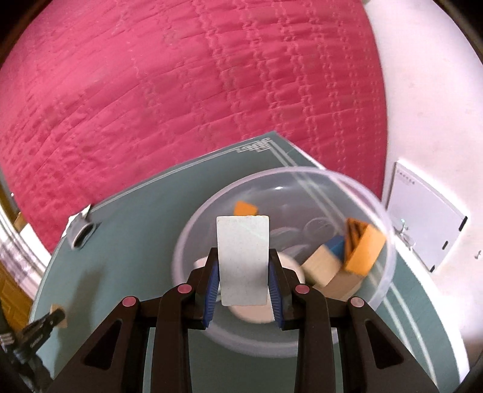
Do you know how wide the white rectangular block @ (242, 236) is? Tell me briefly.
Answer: Around 0.028 meters across.
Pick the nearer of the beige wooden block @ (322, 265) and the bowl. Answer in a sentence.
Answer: It's the beige wooden block.
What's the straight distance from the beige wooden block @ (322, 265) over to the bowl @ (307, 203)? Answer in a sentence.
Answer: It comes to 0.109 meters.
